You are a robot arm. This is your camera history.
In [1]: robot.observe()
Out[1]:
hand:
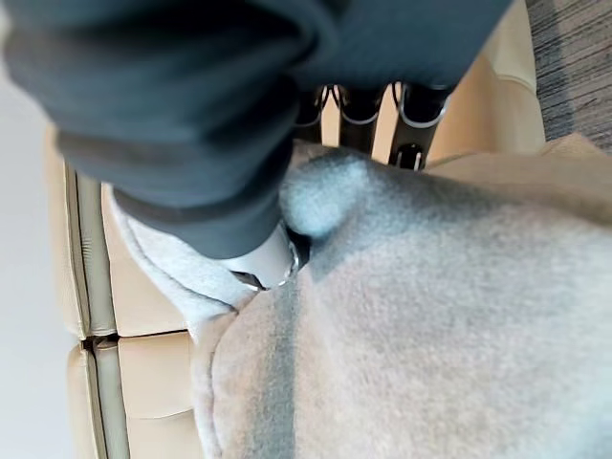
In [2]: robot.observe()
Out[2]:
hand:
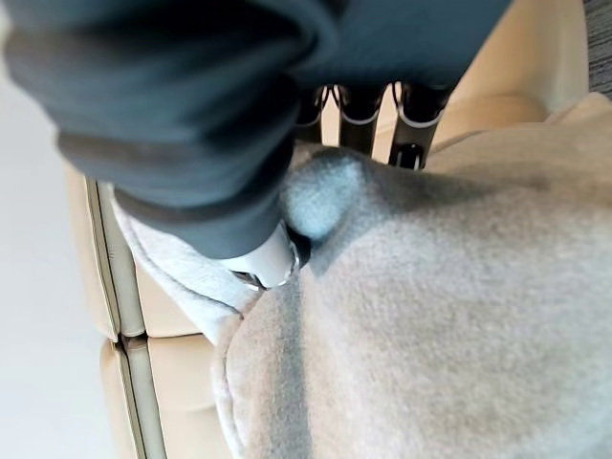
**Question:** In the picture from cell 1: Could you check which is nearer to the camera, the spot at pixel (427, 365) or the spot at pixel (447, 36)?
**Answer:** The spot at pixel (447, 36) is the nearer one.

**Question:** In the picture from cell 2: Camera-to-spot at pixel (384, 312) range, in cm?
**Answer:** Estimated at 11.0 cm.

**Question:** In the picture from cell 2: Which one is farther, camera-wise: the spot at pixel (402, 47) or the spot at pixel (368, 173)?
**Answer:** The spot at pixel (368, 173) sits farther back.

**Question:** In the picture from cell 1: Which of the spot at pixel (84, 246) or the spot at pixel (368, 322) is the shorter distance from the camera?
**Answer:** It looks like the spot at pixel (368, 322) is nearer.

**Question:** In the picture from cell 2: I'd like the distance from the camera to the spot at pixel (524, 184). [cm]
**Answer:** Close to 10.7 cm.

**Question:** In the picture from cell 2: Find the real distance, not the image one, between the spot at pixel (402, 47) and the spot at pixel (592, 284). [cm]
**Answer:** That's roughly 9.6 cm.

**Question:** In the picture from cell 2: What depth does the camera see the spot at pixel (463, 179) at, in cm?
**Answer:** 10.8 cm, roughly.

